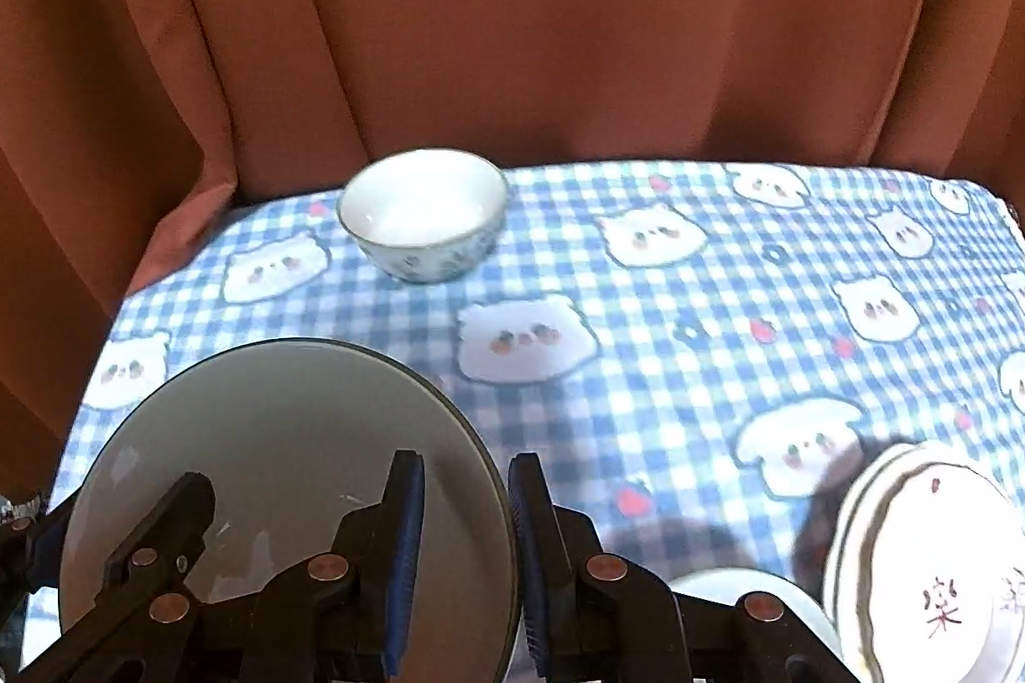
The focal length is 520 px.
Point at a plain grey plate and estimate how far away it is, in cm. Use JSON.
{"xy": [266, 486], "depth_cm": 13.6}
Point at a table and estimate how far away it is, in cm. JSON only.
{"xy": [761, 301], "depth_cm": 37.2}
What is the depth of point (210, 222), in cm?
44.4
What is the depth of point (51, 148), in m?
0.352
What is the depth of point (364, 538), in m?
0.087
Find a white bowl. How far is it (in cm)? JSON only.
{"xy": [421, 213], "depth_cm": 41.2}
